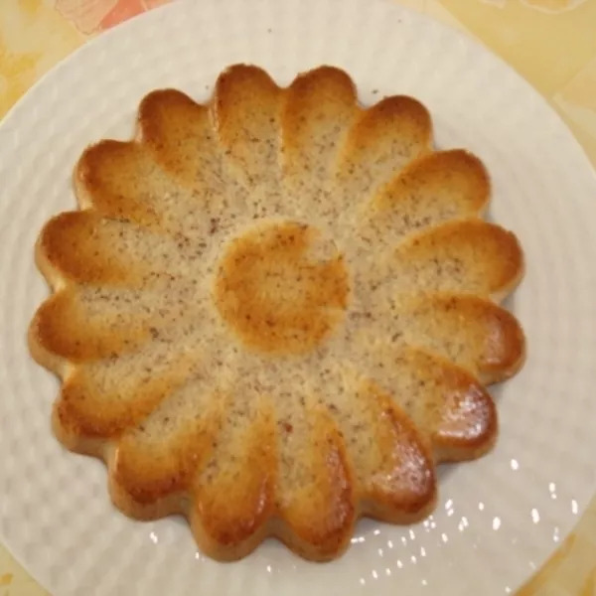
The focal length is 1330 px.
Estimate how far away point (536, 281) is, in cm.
63.0
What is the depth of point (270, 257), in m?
0.612
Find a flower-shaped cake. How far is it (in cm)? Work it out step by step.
Location: (276, 312)
Edge pixels: (62, 439), (487, 185)
Apparent span = √((487 − 62)² + (439 − 185)²) = 495 px
Physical span ≈ 22.5 cm
Depth = focal length × physical span / apparent span = 1330 × 22.5 / 495 = 60.5 cm
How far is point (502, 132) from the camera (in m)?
0.660
